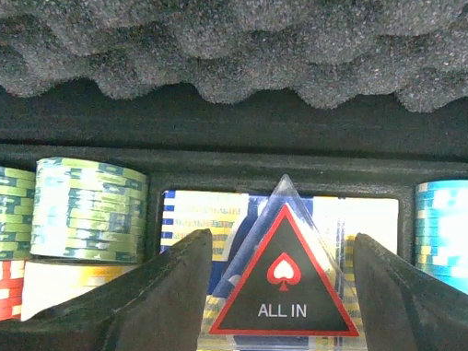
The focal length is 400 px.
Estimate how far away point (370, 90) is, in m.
0.13
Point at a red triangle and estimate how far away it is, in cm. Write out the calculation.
Position in the image: (284, 215)
Edge pixels: (284, 334), (286, 204)
Size in the image = sqrt((286 - 284)^2 + (334 - 204)^2) = 130 px
Actual size: about 4.6 cm
Distance from the camera = focal length * actual size / size in the image = 400 * 4.6 / 130 = 14.2 cm
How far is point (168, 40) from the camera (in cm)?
11.5
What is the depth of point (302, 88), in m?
0.14
